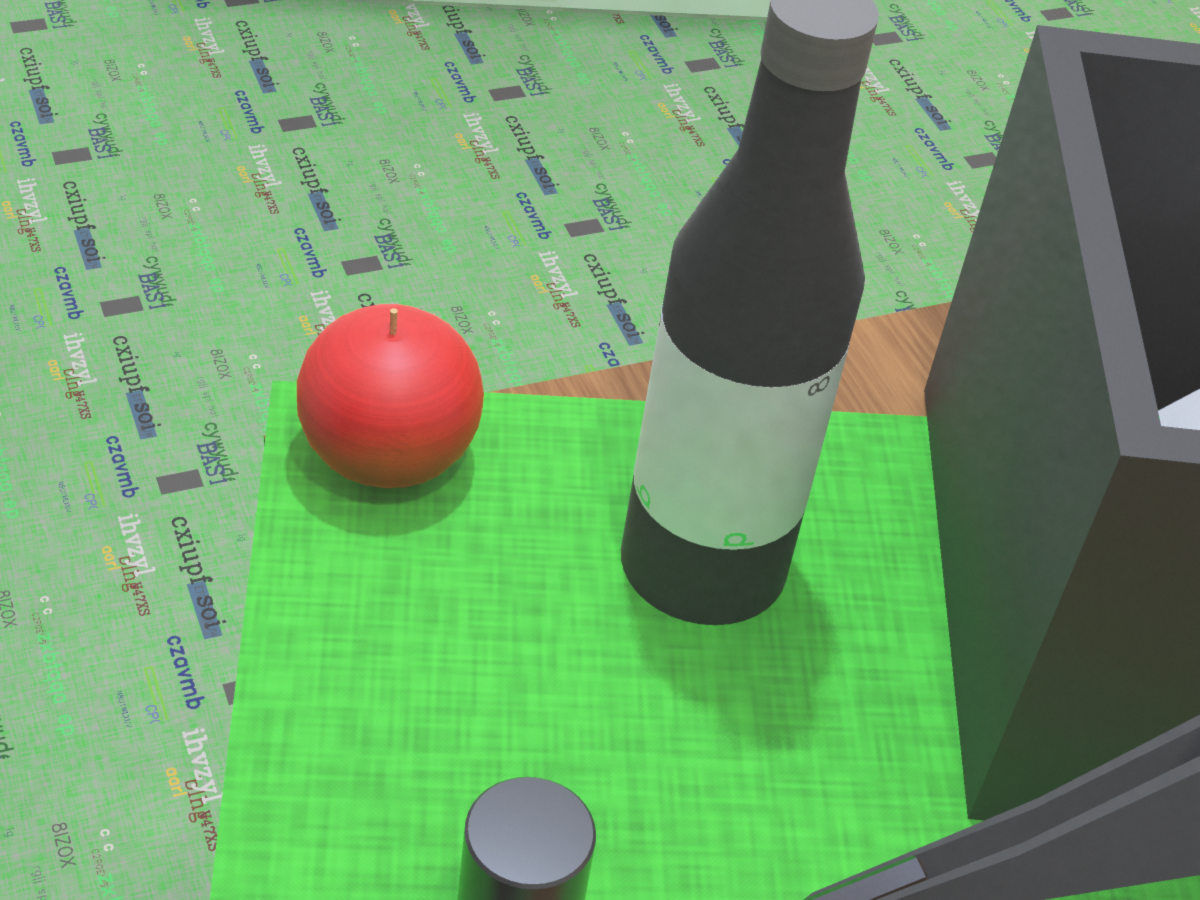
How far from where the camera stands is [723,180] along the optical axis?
1.940 feet

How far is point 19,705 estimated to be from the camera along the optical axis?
1744 mm

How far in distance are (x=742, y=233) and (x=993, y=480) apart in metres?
0.137

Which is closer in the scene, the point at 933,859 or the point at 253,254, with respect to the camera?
the point at 933,859

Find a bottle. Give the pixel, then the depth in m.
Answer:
(754, 333), 0.596 m

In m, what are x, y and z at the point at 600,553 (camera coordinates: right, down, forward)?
(0.000, 0.037, 0.711)

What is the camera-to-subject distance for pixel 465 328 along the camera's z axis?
2.140m

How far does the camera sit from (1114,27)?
8.818ft

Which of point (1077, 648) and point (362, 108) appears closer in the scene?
point (1077, 648)

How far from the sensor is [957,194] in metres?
2.395

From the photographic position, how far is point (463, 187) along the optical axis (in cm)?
230.5

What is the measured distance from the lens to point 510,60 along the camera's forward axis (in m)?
2.488

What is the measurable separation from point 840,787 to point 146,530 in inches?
52.99

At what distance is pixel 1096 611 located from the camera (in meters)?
0.572

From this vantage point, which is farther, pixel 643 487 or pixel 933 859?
pixel 643 487

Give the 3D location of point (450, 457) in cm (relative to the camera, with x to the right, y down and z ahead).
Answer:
(-5.2, 0.3, 70.0)

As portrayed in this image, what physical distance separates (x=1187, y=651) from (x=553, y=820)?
19.1cm

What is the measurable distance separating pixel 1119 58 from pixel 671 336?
0.180 meters
